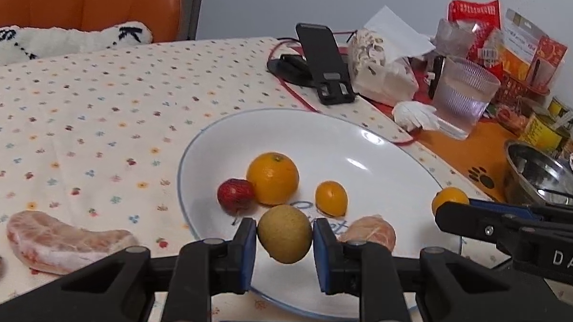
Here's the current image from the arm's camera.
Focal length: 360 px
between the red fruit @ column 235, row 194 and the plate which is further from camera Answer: The plate.
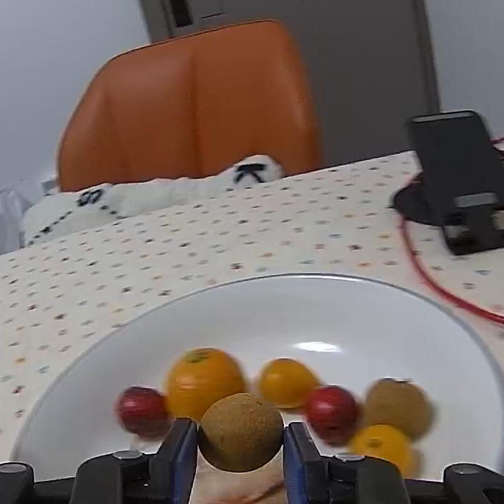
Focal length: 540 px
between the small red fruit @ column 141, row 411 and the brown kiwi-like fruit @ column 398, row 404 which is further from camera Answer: The small red fruit.
